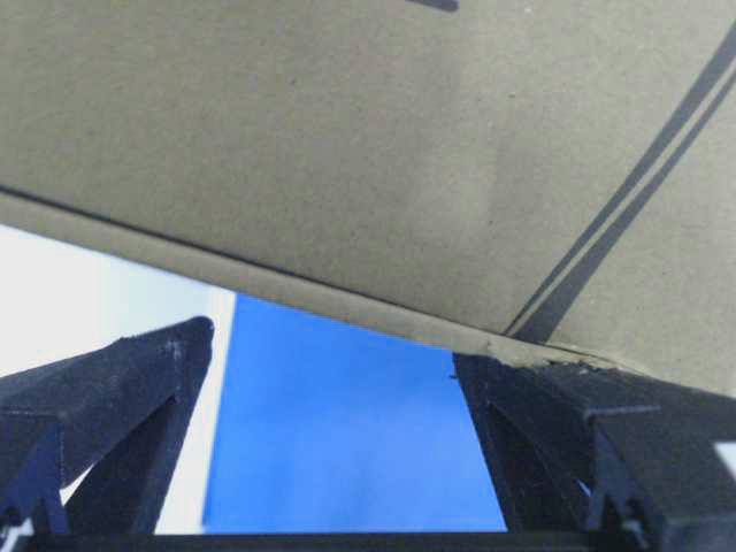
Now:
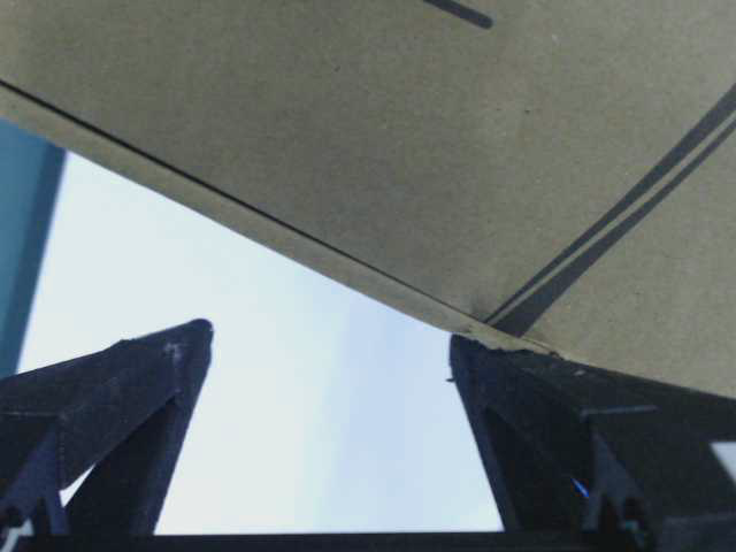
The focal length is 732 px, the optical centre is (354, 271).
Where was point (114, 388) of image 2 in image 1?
on the gripper
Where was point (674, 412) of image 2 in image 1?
on the gripper
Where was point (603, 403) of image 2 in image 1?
on the gripper
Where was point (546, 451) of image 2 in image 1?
on the gripper
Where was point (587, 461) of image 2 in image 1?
on the gripper
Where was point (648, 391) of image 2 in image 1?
on the gripper
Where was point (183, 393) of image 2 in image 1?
on the gripper
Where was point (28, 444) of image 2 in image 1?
on the gripper
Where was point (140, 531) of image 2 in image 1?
on the gripper
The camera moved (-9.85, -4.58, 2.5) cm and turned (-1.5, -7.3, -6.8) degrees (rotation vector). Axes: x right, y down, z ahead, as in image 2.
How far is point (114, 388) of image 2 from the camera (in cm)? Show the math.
Same point in image 1: it moves with the camera, so can't triangulate
Estimated depth ≈ 10.8 cm
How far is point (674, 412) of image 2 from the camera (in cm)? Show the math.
Same point in image 1: it moves with the camera, so can't triangulate
Estimated depth ≈ 9.4 cm
